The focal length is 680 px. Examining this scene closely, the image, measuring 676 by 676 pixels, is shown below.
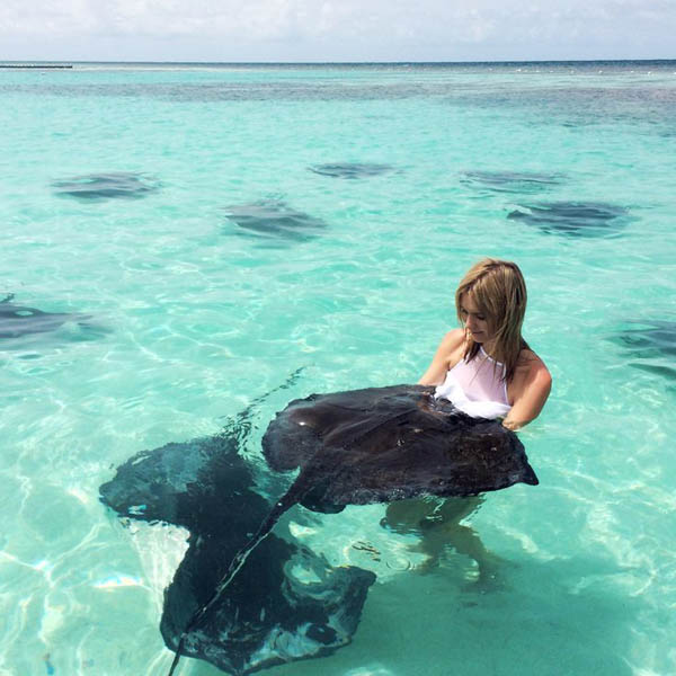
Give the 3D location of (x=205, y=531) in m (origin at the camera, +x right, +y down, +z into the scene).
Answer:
(-0.74, 1.08, 3.82)

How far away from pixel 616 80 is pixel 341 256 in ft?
201

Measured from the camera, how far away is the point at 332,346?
710cm

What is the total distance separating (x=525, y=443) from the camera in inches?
214

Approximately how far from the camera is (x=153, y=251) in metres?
9.88

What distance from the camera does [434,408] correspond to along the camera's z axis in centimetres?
359

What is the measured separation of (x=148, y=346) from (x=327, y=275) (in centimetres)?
291

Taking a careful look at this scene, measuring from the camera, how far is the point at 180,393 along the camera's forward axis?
20.1 ft

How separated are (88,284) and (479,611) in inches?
258

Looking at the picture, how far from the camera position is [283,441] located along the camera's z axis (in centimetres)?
350

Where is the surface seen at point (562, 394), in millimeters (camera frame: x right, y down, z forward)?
(2038, 516, 6180)

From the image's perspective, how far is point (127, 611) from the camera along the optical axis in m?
3.69

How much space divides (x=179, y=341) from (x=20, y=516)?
118 inches

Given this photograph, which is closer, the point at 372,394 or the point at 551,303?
the point at 372,394

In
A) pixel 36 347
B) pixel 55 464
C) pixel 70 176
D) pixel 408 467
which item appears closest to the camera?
pixel 408 467

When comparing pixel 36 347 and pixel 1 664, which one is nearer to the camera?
pixel 1 664

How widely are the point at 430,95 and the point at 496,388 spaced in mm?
43356

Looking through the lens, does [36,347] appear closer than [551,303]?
Yes

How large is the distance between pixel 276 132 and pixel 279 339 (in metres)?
17.7

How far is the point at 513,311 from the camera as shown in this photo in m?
3.30

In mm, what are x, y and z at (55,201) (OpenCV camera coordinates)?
(-5234, -2539, 12641)

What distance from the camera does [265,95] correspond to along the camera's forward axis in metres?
42.4

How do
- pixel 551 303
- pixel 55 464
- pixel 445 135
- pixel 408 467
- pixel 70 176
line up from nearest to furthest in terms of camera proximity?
1. pixel 408 467
2. pixel 55 464
3. pixel 551 303
4. pixel 70 176
5. pixel 445 135
